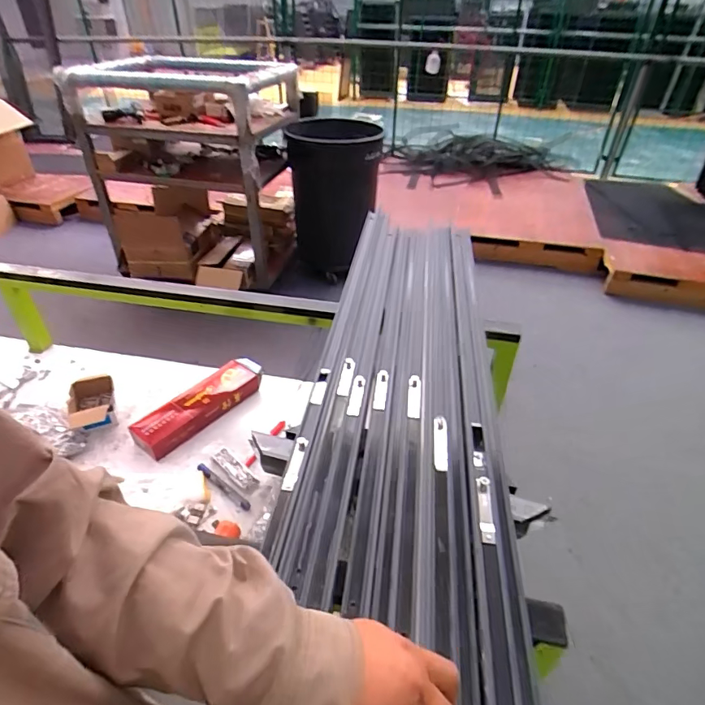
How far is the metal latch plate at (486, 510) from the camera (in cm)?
53.2
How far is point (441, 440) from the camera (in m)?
0.60
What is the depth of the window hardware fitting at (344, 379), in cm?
75.3
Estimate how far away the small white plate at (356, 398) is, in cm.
71.3
